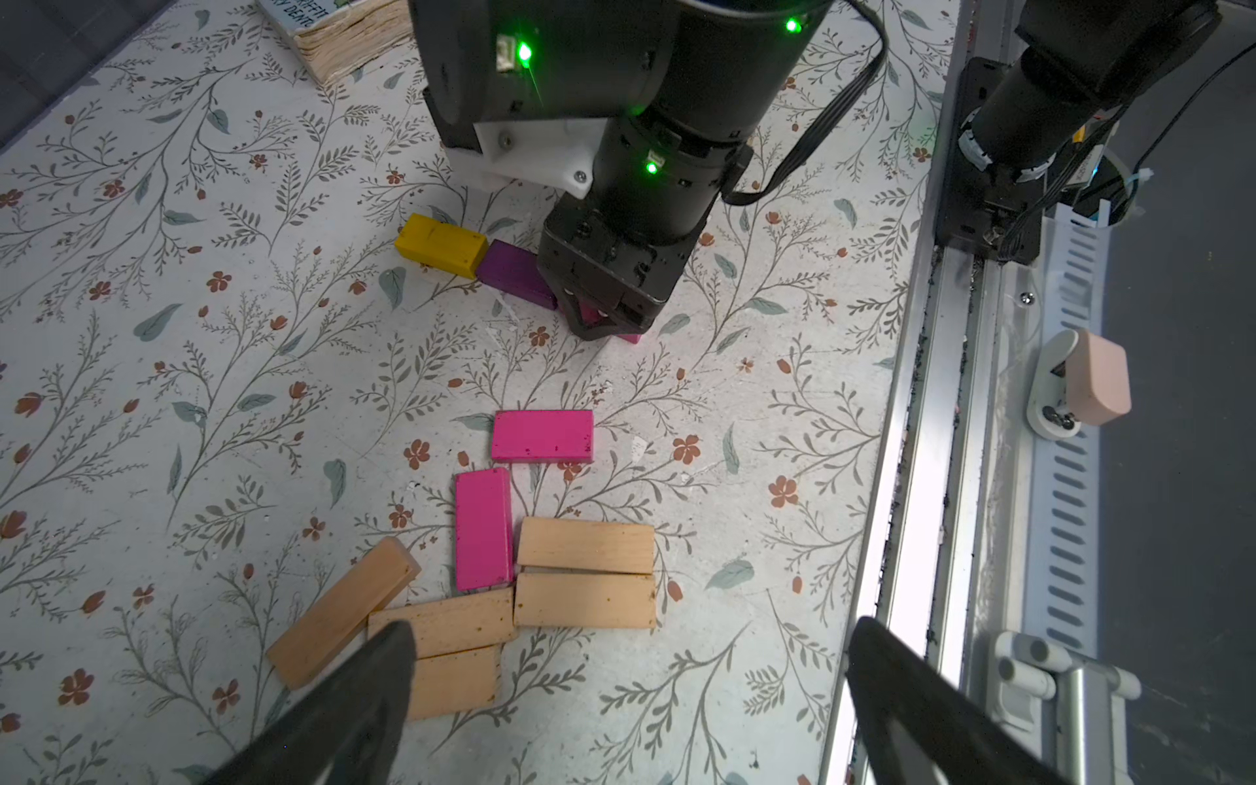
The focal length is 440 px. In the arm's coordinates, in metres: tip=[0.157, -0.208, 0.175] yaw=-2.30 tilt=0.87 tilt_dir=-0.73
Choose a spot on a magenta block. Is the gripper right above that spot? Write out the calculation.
Magenta block: pixel (481, 488)
Going straight down, the gripper lands at: (630, 608)
Offset right in the picture ≈ -0.085 m
Offset up in the picture ≈ 0.059 m
Picture right, in the arm's axes = (cos(yaw), sin(yaw)) = (cos(-2.30), sin(-2.30)) = (-0.666, -0.746)
Picture up, in the arm's axes = (-sin(yaw), cos(yaw)) = (0.746, -0.666)
Move = offset right × picture right + offset up × picture up = -0.085 × (-0.666, -0.746) + 0.059 × (0.746, -0.666) = (0.101, 0.024) m
New position = tip + move = (0.157, -0.208) + (0.101, 0.024) = (0.258, -0.184) m
Length of the move = √(0.101² + 0.024²) = 0.104 m
Lined up (within 0.02 m)? 0.104 ≥ 0.02, so no
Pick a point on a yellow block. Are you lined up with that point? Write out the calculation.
Yellow block: pixel (434, 243)
Going straight down, the gripper lands at: (630, 608)
Offset right in the picture ≈ -0.136 m
Offset up in the picture ≈ 0.220 m
Picture right, in the arm's axes = (cos(yaw), sin(yaw)) = (cos(-2.30), sin(-2.30)) = (-0.666, -0.746)
Picture up, in the arm's axes = (-sin(yaw), cos(yaw)) = (0.746, -0.666)
Move = offset right × picture right + offset up × picture up = -0.136 × (-0.666, -0.746) + 0.220 × (0.746, -0.666) = (0.255, -0.045) m
New position = tip + move = (0.157, -0.208) + (0.255, -0.045) = (0.412, -0.253) m
Length of the move = √(0.255² + (-0.045)²) = 0.259 m
Lined up (within 0.02 m)? 0.259 ≥ 0.02, so no
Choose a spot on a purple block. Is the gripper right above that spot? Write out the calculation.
Purple block: pixel (507, 271)
Going straight down, the gripper lands at: (630, 608)
Offset right in the picture ≈ -0.083 m
Offset up in the picture ≈ 0.199 m
Picture right, in the arm's axes = (cos(yaw), sin(yaw)) = (cos(-2.30), sin(-2.30)) = (-0.666, -0.746)
Picture up, in the arm's axes = (-sin(yaw), cos(yaw)) = (0.746, -0.666)
Move = offset right × picture right + offset up × picture up = -0.083 × (-0.666, -0.746) + 0.199 × (0.746, -0.666) = (0.204, -0.071) m
New position = tip + move = (0.157, -0.208) + (0.204, -0.071) = (0.361, -0.279) m
Length of the move = √(0.204² + (-0.071)²) = 0.216 m
Lined up (within 0.02 m)? 0.216 ≥ 0.02, so no
